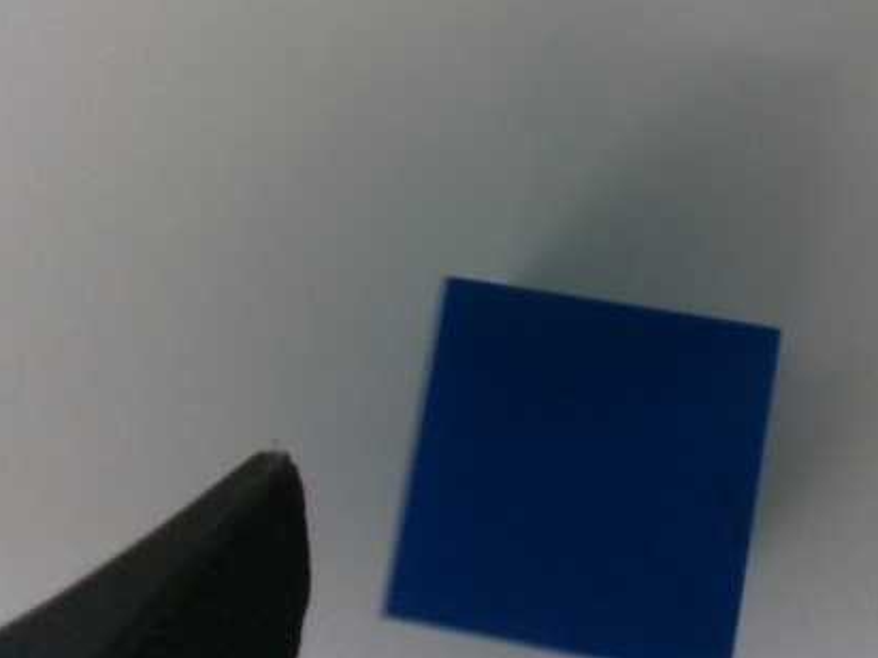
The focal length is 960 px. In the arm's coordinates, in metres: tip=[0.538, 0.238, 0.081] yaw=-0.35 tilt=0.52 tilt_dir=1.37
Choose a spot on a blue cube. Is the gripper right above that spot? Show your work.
Blue cube: pixel (587, 478)
Going straight down, the gripper lands at: (591, 528)
Error right in the picture ≈ -0.001 m
Error up in the picture ≈ 0.007 m
Picture right, in the arm's axes = (cos(yaw), sin(yaw)) = (cos(-0.35), sin(-0.35)) = (0.939, -0.343)
Picture up, in the arm's axes = (-sin(yaw), cos(yaw)) = (0.343, 0.939)
Move = error right * picture right + error up * picture up = -0.001 * (0.939, -0.343) + 0.007 * (0.343, 0.939) = (0.001, 0.007) m
New position = tip + move = (0.538, 0.238) + (0.001, 0.007) = (0.539, 0.245) m
Length of the move = sqrt(0.001^2 + 0.007^2) = 0.007 m
Lined up (within 0.02 m)? 0.007 < 0.02, so yes
